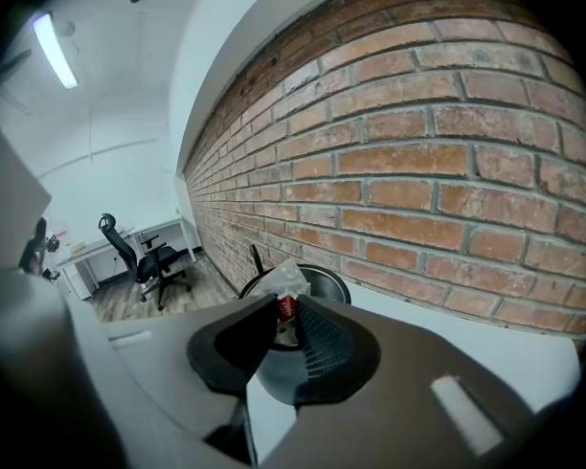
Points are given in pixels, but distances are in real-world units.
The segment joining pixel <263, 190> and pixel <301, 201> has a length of 0.161 m.
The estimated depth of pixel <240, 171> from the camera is 0.508 m.
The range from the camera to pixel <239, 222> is 0.656 m.
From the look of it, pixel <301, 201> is 0.346 m from the camera.
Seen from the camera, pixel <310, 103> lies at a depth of 0.233 m.
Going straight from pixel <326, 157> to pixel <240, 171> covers 0.380 m.
